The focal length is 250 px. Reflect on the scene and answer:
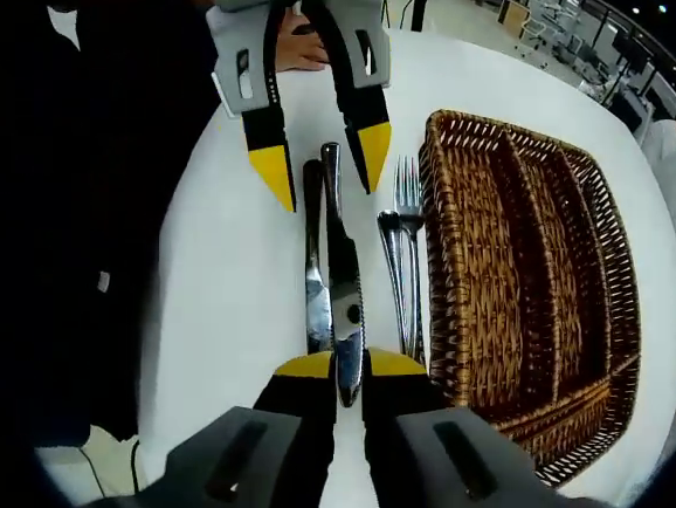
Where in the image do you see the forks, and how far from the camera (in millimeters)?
(412, 248), 190 millimeters

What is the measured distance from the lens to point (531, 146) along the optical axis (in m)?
0.189

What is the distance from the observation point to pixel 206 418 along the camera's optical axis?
0.149 meters

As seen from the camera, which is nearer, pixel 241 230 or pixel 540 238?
pixel 540 238

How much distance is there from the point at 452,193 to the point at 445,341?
0.320 feet

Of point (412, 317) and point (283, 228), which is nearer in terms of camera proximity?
point (412, 317)

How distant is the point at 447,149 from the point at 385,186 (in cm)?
8.4

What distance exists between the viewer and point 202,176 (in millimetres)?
231

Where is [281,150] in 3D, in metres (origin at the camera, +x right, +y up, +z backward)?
(-0.030, 0.054, -0.119)

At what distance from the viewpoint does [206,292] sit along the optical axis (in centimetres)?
18.7

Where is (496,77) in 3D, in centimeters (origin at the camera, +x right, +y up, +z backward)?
(28.6, 31.6, -29.0)

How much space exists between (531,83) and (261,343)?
0.633 metres

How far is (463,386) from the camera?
10.9 cm

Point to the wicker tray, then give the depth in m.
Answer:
(532, 272), 0.150 m

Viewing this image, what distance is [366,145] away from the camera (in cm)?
12.7

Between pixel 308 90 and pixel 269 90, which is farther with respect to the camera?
pixel 308 90

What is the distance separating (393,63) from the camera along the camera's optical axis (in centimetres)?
29.4

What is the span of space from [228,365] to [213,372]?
1.7 cm

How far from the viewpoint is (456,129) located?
195 mm
